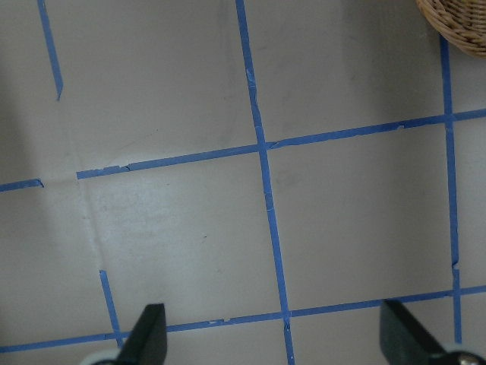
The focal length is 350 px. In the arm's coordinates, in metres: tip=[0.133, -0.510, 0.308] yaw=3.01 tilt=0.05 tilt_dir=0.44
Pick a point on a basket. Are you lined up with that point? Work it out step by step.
Basket: pixel (463, 32)
Spot straight below the gripper: (265, 197)
Offset right in the image ≈ 0.202 m
Offset up in the image ≈ 0.181 m
Image right, in the arm's axes = (cos(yaw), sin(yaw)) = (cos(3.01), sin(3.01)) = (-0.991, 0.131)
Image up, in the arm's axes = (-sin(yaw), cos(yaw)) = (-0.131, -0.991)
Move = offset right × image right + offset up × image up = 0.202 × (-0.991, 0.131) + 0.181 × (-0.131, -0.991) = (-0.224, -0.153) m
Target = tip + move = (0.133, -0.510) + (-0.224, -0.153) = (-0.091, -0.663) m
Distance to move = √((-0.224)² + (-0.153)²) = 0.271 m
Lined up (within 0.02 m)? 0.271 ≥ 0.02, so no
